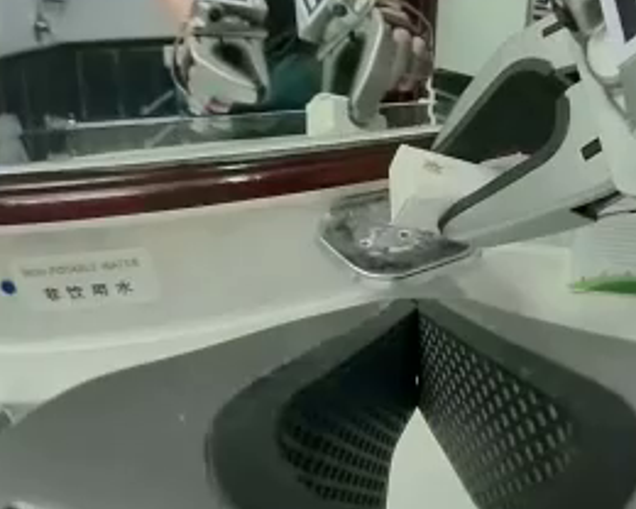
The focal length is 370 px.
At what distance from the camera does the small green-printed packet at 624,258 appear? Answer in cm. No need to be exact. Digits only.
26

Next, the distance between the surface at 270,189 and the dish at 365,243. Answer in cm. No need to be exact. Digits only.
7

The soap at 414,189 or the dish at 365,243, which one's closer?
soap

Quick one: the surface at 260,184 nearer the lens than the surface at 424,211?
no

